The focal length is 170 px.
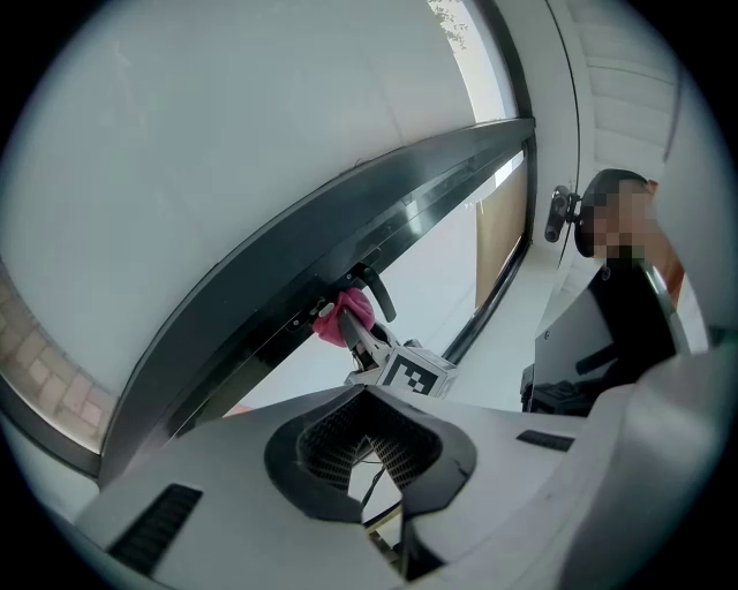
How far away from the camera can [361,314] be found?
0.279 meters

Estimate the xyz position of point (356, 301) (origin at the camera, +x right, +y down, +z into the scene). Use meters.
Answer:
(-0.019, 0.021, 0.282)

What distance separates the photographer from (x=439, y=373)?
7.02 inches

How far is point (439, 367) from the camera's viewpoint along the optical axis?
0.182m

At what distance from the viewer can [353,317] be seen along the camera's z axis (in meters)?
0.279

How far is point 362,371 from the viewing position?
24.6 centimetres

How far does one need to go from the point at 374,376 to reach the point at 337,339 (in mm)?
87

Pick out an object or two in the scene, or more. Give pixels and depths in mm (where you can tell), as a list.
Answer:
- cloth (359, 304): 282 mm
- handle (377, 290)

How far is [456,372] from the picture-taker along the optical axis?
189 millimetres

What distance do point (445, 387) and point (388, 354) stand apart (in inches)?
3.62

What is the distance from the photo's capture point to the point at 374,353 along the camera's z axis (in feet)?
0.788

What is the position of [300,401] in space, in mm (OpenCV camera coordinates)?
(-34, 56, 74)

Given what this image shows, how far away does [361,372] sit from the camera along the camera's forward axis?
0.244m
